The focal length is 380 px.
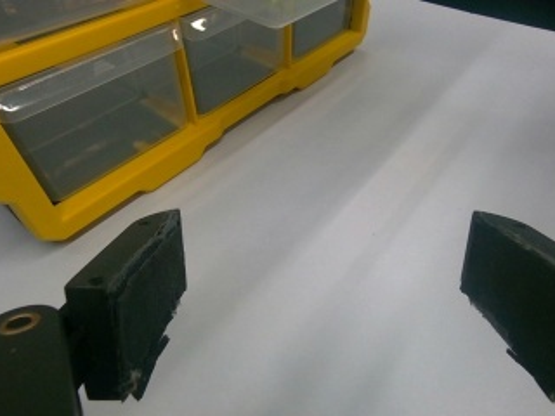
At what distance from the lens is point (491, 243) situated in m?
0.074

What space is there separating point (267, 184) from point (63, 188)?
0.140m

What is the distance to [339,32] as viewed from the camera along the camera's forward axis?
0.417m

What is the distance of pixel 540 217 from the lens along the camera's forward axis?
273 mm

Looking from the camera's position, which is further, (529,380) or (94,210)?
(94,210)

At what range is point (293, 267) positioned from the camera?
0.246 metres

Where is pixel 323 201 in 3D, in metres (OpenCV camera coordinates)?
(0.035, -0.005, 0.285)

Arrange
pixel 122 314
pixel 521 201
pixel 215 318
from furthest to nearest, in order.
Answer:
pixel 521 201 > pixel 215 318 > pixel 122 314

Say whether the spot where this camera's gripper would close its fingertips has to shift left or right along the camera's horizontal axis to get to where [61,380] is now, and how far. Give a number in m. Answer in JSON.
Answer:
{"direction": "left", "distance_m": 0.043}

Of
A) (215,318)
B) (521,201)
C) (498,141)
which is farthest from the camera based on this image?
(498,141)

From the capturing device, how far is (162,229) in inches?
3.38

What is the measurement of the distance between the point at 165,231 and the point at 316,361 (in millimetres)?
151

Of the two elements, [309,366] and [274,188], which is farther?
[274,188]

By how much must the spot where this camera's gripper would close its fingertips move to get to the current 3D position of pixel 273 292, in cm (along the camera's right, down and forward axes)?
(-1.6, 4.5, 12.2)

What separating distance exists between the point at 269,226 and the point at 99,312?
0.668 ft

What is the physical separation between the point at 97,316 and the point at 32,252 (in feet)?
0.753

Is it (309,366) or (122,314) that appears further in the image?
(309,366)

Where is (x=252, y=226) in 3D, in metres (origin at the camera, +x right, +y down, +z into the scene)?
(-0.018, 0.013, 0.270)

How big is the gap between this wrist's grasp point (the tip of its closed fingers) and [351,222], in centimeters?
16.4

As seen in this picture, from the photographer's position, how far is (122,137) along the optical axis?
26.4 cm

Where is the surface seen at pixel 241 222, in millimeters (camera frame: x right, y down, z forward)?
(-25, 11, 272)

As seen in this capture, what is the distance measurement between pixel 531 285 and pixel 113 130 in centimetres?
25.5

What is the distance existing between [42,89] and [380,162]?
24.1 cm

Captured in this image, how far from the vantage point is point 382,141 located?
13.12 inches

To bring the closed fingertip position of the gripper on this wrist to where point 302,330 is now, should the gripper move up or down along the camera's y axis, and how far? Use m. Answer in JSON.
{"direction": "down", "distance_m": 0.063}

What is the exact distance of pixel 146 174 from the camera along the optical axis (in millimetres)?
280

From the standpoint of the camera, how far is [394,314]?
8.81 inches
